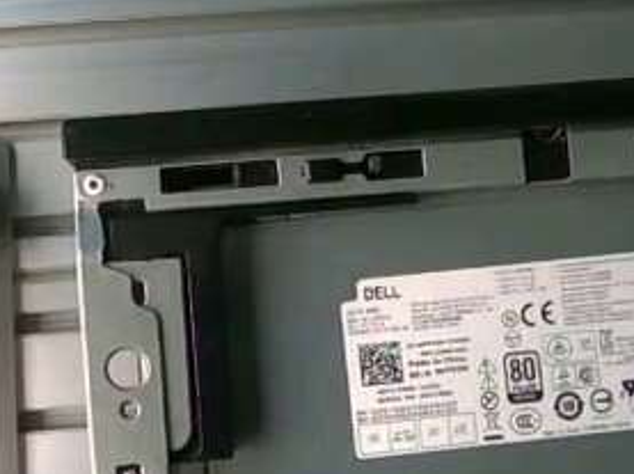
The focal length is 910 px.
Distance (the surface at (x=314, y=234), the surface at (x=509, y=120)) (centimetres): 5.2
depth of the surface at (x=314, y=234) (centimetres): 21.7
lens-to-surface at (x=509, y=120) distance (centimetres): 21.4
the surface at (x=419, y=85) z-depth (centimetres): 38.4
